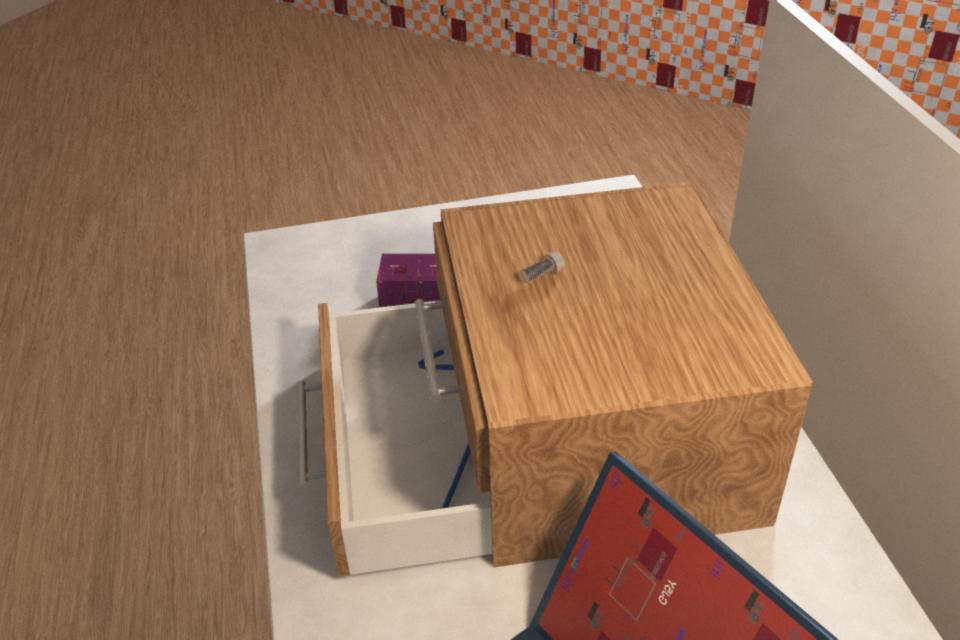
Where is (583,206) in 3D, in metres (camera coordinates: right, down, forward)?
(0.128, -0.141, 1.204)

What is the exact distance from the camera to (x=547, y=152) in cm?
320.3

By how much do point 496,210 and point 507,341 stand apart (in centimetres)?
24.5

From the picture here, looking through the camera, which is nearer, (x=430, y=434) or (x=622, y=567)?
(x=622, y=567)

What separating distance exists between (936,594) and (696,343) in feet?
2.110

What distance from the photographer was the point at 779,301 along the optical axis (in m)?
1.667

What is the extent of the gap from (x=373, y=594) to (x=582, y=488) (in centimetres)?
25.5

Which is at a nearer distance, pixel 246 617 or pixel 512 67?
pixel 246 617

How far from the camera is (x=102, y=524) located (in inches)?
81.97

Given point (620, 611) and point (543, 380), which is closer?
point (620, 611)

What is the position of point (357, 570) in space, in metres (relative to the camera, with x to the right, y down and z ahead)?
(-0.133, 0.271, 1.051)

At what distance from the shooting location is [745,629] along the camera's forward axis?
81.4 cm

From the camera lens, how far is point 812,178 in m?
1.490

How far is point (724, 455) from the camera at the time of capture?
1.002 metres

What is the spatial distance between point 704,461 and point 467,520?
255mm

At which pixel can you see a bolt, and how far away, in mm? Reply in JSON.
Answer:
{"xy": [543, 267], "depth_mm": 1083}

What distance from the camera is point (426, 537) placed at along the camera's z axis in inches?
40.68

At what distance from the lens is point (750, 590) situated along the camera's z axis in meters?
0.809
